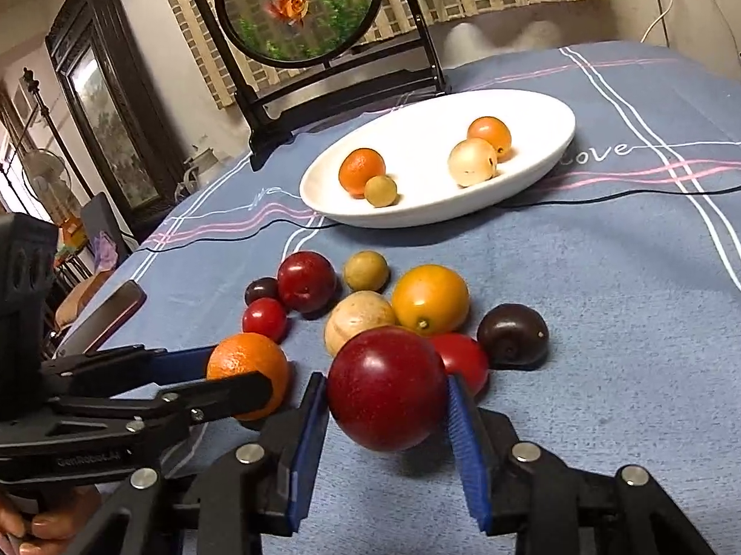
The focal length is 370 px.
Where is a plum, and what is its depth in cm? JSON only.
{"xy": [386, 387], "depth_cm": 10.3}
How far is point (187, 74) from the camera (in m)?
1.24
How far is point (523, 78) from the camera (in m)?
0.45
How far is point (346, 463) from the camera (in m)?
0.15
